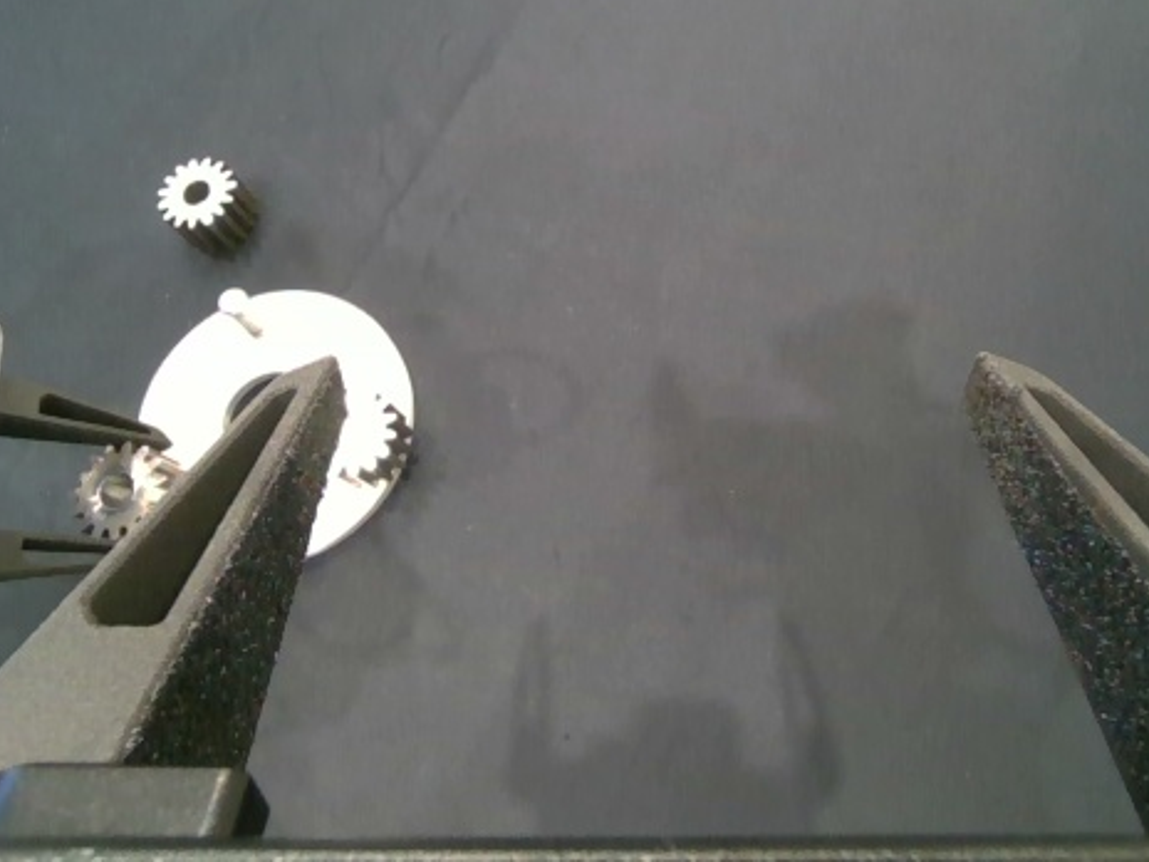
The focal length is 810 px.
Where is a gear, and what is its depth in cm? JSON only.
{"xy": [204, 196], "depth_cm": 43.2}
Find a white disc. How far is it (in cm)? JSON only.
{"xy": [276, 330], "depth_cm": 40.6}
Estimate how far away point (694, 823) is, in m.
0.33
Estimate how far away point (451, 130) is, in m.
0.44
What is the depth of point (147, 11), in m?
0.50
